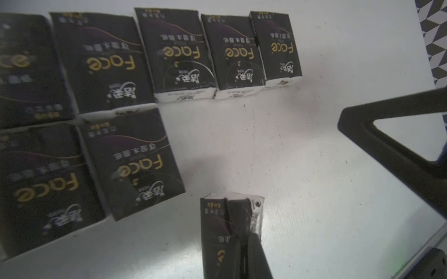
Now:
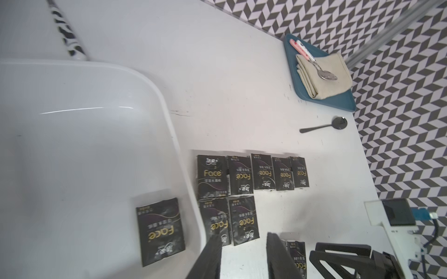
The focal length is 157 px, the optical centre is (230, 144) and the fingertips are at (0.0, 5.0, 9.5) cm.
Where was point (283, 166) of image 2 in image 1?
[233, 33]
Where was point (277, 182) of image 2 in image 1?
[220, 71]
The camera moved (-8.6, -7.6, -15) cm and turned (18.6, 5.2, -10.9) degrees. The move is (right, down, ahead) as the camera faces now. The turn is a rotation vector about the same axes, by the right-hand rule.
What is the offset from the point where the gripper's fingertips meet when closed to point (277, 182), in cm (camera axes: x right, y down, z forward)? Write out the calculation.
Same point in image 1: (220, 71)
Lens distortion: small, but non-square pixels can throw off triangulation
Estimated depth ≈ 30.3 cm
Right of the camera ≈ 9.0 cm
Down from the camera ≈ 6.8 cm
Offset = (right, down, depth) − fingertips = (9.0, 6.8, 30.3) − (0.0, 5.0, 9.5) = (9.0, 1.8, 20.8) cm
Between the fingers? no
